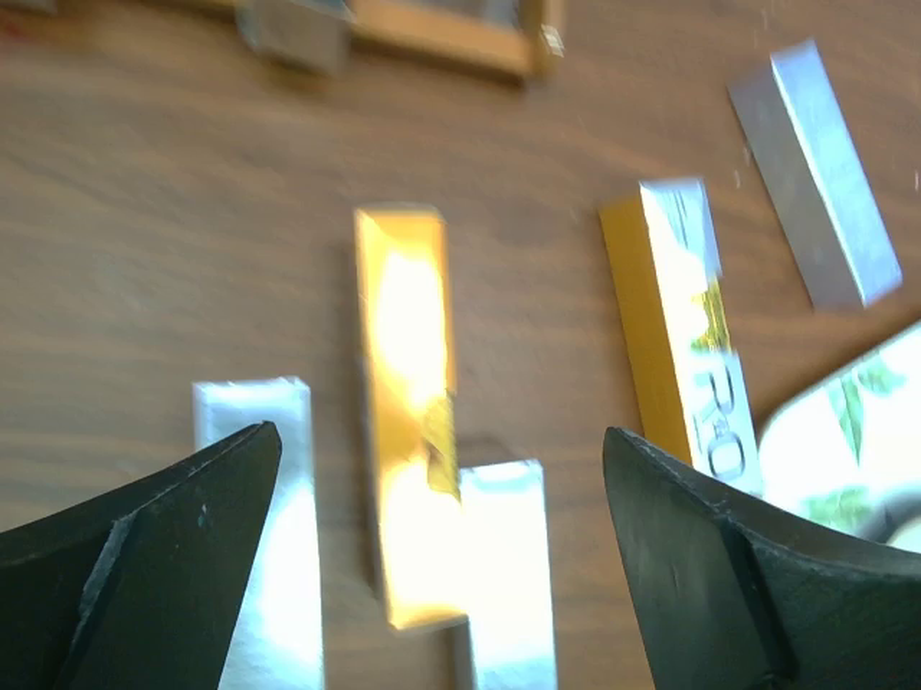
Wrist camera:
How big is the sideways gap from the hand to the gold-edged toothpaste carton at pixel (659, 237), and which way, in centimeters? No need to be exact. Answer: right by 11 cm
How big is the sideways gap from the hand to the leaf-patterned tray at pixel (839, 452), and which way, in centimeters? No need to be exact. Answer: right by 27 cm
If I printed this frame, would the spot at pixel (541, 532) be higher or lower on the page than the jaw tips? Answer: lower
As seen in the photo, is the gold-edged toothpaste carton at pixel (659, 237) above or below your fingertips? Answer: above
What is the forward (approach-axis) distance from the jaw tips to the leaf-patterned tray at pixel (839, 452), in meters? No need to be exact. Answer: 0.13 m
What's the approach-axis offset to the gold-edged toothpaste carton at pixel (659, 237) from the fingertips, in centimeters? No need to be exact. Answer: 17 cm
